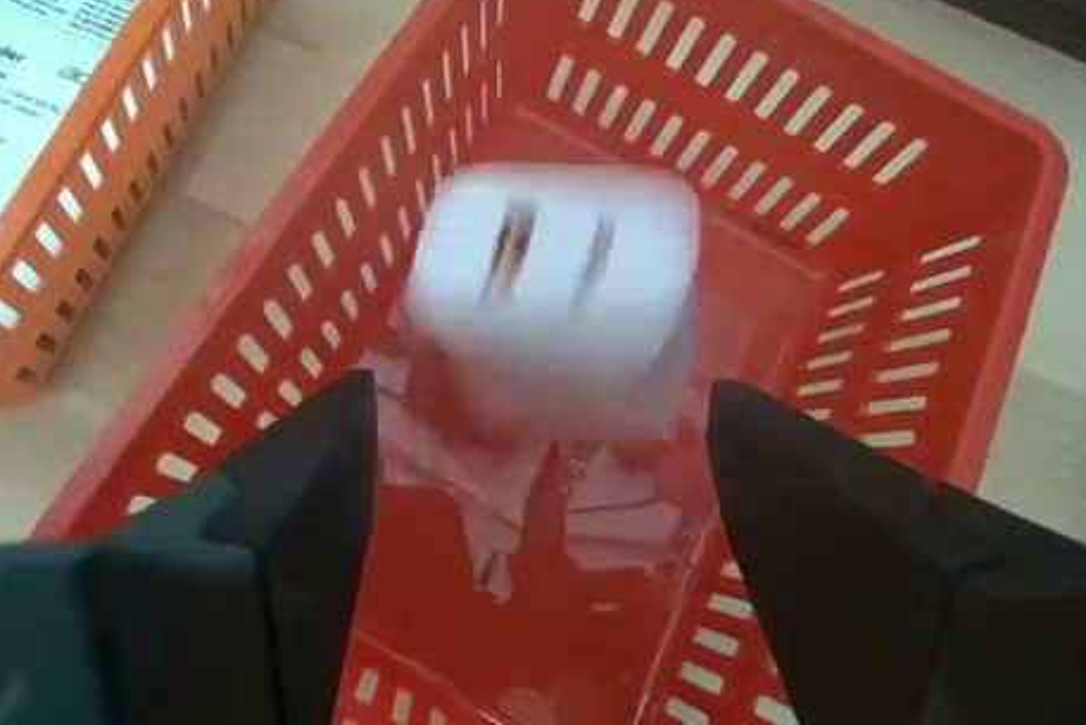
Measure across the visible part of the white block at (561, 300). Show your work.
Actual size ≈ 4.5 cm
Edge pixels: (405, 291), (695, 309)
Size in the image = sqrt((695 - 405)^2 + (309 - 291)^2) = 291 px
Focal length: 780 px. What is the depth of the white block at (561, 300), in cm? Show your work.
Depth = focal length * actual size / size in the image = 780 * 4.5 / 291 = 12.1 cm
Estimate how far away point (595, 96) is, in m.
0.175
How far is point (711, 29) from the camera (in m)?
0.153
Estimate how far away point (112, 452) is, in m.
0.104
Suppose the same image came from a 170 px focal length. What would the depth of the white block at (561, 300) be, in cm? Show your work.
Depth = focal length * actual size / size in the image = 170 * 4.5 / 291 = 2.6 cm
